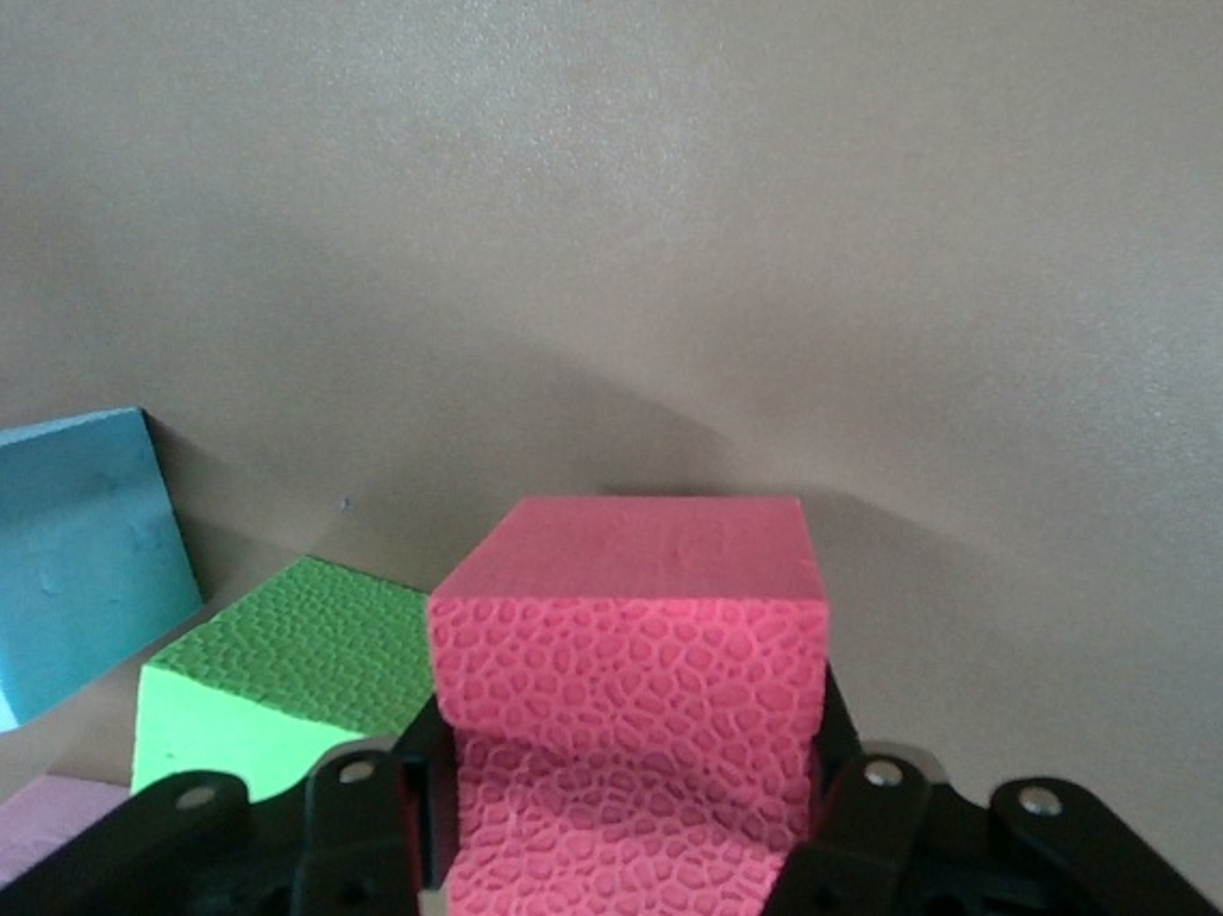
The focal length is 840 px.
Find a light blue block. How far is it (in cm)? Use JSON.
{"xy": [76, 553], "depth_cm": 19.8}
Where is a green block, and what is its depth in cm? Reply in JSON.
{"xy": [280, 667], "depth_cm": 18.3}
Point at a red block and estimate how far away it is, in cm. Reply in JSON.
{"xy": [630, 680], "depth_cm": 12.7}
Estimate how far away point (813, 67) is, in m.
0.186
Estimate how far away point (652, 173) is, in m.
0.195
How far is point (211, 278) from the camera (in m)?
0.212
